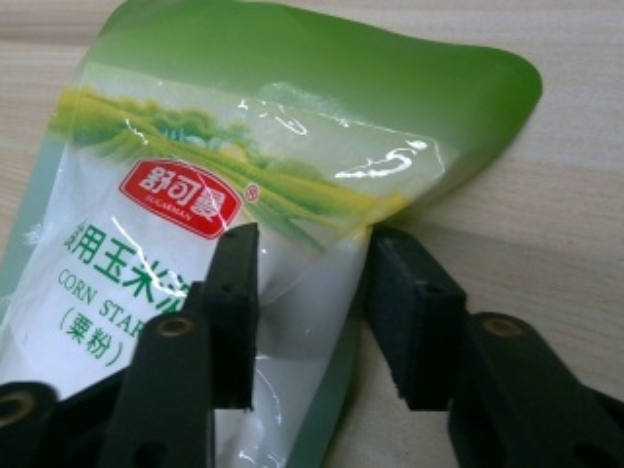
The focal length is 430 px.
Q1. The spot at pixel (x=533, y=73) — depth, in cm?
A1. ~10.3 centimetres.

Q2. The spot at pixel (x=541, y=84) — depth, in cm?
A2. ~10.3 centimetres.

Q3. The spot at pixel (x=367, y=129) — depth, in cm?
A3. ~9.1 centimetres.

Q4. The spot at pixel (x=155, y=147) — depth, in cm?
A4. ~12.4 centimetres.

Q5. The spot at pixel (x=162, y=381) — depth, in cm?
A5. ~5.6 centimetres.

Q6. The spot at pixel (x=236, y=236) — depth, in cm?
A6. ~9.0 centimetres.

